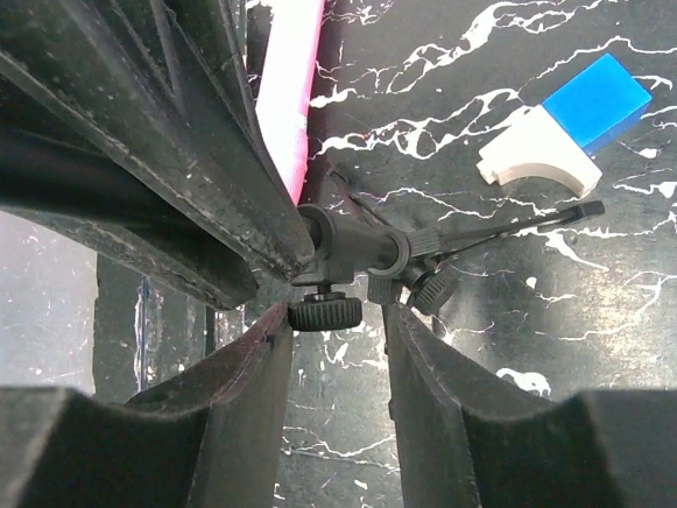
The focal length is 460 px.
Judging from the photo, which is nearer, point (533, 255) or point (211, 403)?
point (211, 403)

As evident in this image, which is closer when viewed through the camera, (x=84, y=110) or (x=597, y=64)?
(x=84, y=110)

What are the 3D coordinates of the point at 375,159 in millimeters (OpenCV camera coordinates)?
(25, -63, 301)

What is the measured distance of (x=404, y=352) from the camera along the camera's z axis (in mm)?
105

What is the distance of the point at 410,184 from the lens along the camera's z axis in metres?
0.290

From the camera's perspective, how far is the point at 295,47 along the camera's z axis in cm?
30.0

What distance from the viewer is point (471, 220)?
0.273 m

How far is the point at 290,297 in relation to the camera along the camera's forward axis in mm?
320

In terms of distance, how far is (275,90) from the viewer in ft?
0.976

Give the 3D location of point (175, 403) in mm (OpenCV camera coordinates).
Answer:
(-25, 23, 69)

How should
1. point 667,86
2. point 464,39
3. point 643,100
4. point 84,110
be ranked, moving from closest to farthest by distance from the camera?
point 84,110, point 643,100, point 667,86, point 464,39

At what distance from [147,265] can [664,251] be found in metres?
0.252

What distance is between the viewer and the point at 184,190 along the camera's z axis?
2.81 inches

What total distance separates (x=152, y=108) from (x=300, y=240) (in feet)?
0.121

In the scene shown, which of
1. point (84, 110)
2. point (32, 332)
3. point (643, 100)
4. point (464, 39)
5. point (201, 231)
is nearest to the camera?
point (84, 110)

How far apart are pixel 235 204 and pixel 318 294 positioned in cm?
6.4

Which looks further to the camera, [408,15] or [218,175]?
[408,15]

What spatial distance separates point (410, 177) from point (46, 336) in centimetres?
36.5

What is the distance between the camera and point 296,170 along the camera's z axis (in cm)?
29.4

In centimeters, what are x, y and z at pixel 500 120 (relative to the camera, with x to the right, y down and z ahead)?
(9.7, -8.0, 27.0)

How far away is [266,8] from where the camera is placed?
1.144 feet

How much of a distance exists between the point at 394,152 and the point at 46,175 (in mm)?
252

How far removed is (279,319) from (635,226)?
0.686 feet
